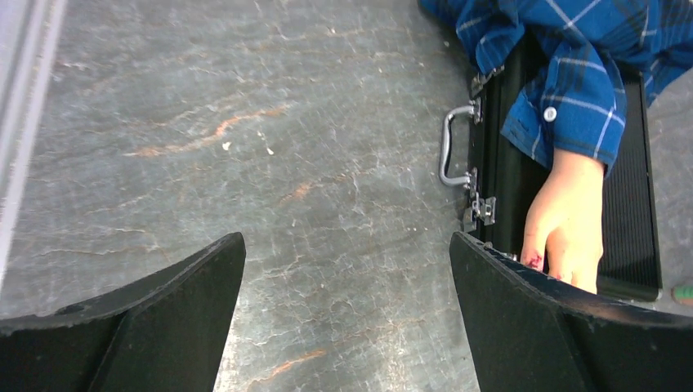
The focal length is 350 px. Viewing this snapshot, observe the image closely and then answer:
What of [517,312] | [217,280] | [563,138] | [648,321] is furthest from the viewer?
[563,138]

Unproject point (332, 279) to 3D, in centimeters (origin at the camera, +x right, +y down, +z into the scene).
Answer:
(-2.1, 8.6, 37.0)

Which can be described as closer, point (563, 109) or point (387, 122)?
point (563, 109)

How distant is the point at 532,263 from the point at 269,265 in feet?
0.810

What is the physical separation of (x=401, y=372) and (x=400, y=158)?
0.234 metres

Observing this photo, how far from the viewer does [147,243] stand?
13.54 inches

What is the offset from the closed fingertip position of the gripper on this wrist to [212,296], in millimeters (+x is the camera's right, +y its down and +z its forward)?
(-43, 14, -35)

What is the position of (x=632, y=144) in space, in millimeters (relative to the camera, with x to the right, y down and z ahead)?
(332, -62, 414)

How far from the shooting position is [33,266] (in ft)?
1.051

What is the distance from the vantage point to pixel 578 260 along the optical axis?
0.306 m

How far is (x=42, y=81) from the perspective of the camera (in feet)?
1.197

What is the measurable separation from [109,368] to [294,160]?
1.115ft

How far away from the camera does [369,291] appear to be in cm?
37.4

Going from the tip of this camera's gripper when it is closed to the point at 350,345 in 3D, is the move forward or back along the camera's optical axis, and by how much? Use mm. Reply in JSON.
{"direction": "forward", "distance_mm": 207}

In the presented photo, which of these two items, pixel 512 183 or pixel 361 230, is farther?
pixel 361 230

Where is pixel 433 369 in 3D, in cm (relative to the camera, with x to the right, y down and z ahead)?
(8.5, 18.0, 36.6)

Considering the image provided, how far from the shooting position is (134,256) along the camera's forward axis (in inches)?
13.33

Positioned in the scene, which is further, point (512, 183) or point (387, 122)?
point (387, 122)

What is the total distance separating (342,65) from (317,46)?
0.040 meters

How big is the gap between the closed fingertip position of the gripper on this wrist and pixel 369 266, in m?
0.240

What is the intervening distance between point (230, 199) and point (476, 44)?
31.9 centimetres

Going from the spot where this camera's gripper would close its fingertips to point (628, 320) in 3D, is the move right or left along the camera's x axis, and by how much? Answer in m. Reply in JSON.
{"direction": "right", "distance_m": 0.051}

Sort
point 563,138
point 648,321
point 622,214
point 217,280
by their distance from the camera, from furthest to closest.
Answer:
point 622,214 → point 563,138 → point 217,280 → point 648,321

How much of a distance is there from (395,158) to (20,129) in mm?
391

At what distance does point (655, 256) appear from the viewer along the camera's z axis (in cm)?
37.9

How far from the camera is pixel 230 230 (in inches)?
14.29

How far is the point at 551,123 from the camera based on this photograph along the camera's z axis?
1.135 feet
